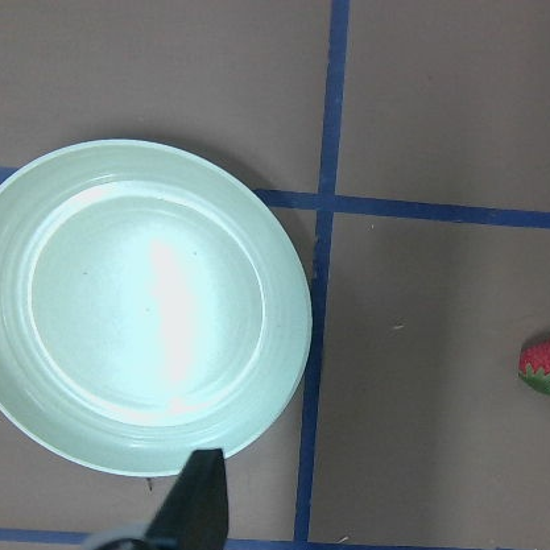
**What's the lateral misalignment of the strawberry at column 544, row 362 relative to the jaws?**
right by 9.1 centimeters

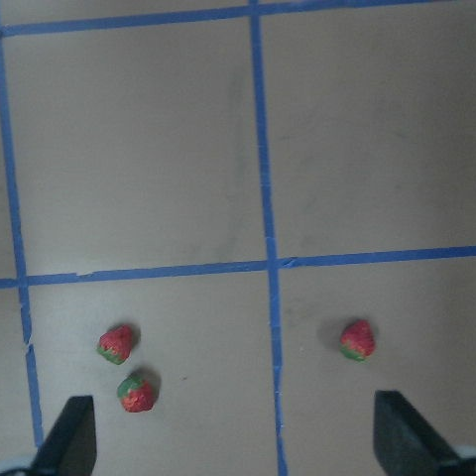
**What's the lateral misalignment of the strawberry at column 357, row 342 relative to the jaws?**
right by 13.2 centimeters

